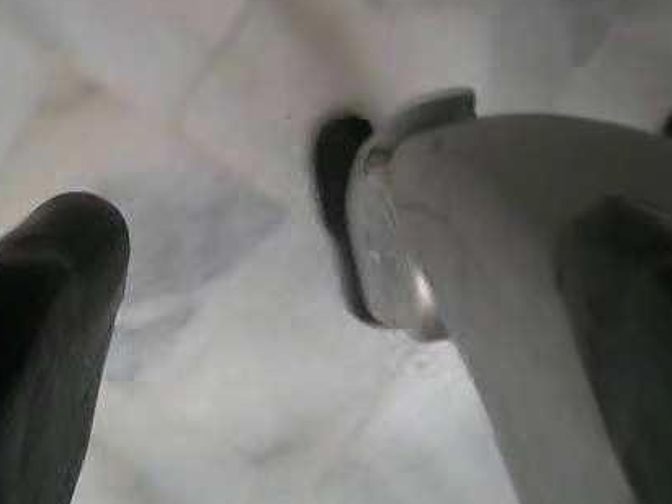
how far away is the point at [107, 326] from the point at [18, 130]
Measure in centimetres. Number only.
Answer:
56
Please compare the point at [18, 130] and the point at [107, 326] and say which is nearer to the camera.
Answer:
point at [107, 326]
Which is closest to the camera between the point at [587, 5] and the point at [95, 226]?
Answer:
point at [95, 226]
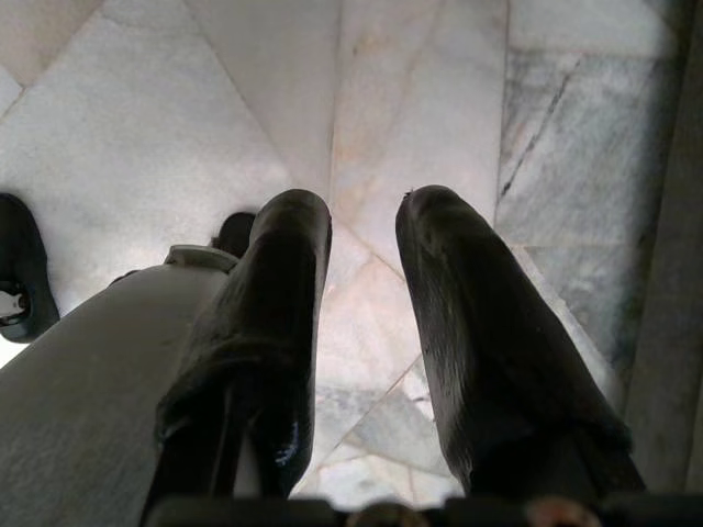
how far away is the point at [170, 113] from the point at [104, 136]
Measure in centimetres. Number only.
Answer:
9
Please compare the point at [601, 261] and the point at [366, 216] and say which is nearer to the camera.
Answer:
point at [366, 216]
